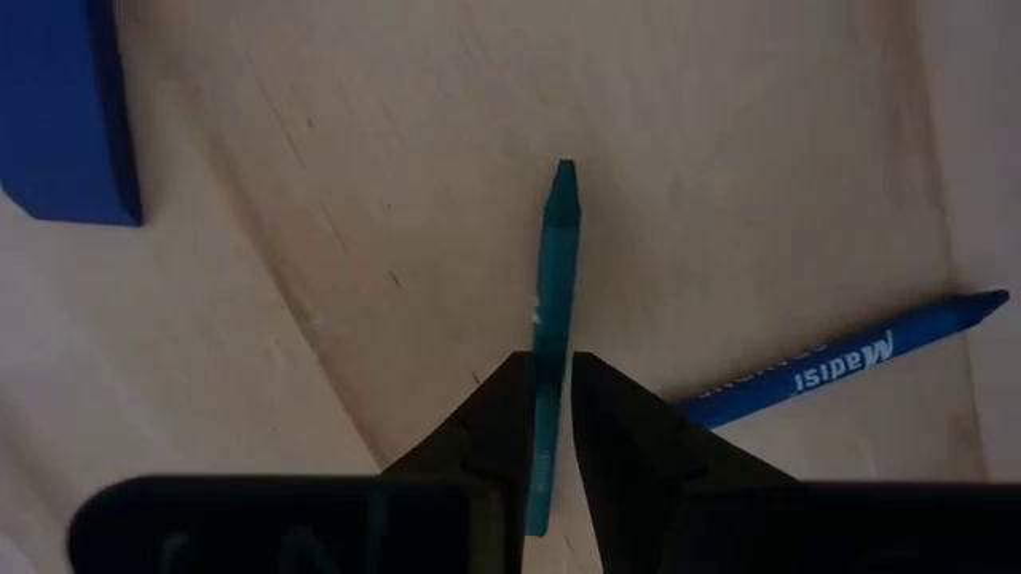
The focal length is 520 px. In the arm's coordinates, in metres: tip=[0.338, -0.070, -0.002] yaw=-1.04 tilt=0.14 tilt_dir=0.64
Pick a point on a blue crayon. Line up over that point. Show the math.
Blue crayon: pixel (830, 370)
Where the gripper would land: (558, 367)
Gap right in the picture ≈ 0.059 m
Gap up in the picture ≈ 0.001 m
Picture right, in the arm's axes = (cos(yaw), sin(yaw)) = (cos(-1.04), sin(-1.04)) = (0.506, -0.862)
Picture up, in the arm's axes = (-sin(yaw), cos(yaw)) = (0.862, 0.506)
Move = gap right * picture right + gap up * picture up = 0.059 * (0.506, -0.862) + 0.001 * (0.862, 0.506) = (0.031, -0.050) m
Goal = tip + move = (0.338, -0.070) + (0.031, -0.050) = (0.369, -0.120) m
Distance to move = sqrt(0.031^2 + (-0.050)^2) = 0.059 m
Already lined up (within 0.02 m)? 0.059 >= 0.02, so no
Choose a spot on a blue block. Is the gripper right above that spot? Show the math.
Blue block: pixel (64, 112)
Where the gripper would land: (558, 367)
Gap right in the picture ≈ -0.092 m
Gap up in the picture ≈ 0.055 m
Picture right, in the arm's axes = (cos(yaw), sin(yaw)) = (cos(-1.04), sin(-1.04)) = (0.506, -0.862)
Picture up, in the arm's axes = (-sin(yaw), cos(yaw)) = (0.862, 0.506)
Move = gap right * picture right + gap up * picture up = -0.092 * (0.506, -0.862) + 0.055 * (0.862, 0.506) = (0.001, 0.107) m
Goal = tip + move = (0.338, -0.070) + (0.001, 0.107) = (0.339, 0.037) m
Distance to move = sqrt(0.001^2 + 0.107^2) = 0.107 m
Lined up (within 0.02 m)? 0.107 >= 0.02, so no
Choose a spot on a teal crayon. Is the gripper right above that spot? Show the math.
Teal crayon: pixel (554, 271)
Where the gripper would land: (558, 367)
Gap right in the picture ≈ -0.001 m
Gap up in the picture ≈ 0.024 m
Picture right, in the arm's axes = (cos(yaw), sin(yaw)) = (cos(-1.04), sin(-1.04)) = (0.506, -0.862)
Picture up, in the arm's axes = (-sin(yaw), cos(yaw)) = (0.862, 0.506)
Move = gap right * picture right + gap up * picture up = -0.001 * (0.506, -0.862) + 0.024 * (0.862, 0.506) = (0.020, 0.013) m
Goal = tip + move = (0.338, -0.070) + (0.020, 0.013) = (0.358, -0.057) m
Distance to move = sqrt(0.020^2 + 0.013^2) = 0.024 m
Lined up (within 0.02 m)? 0.024 >= 0.02, so no
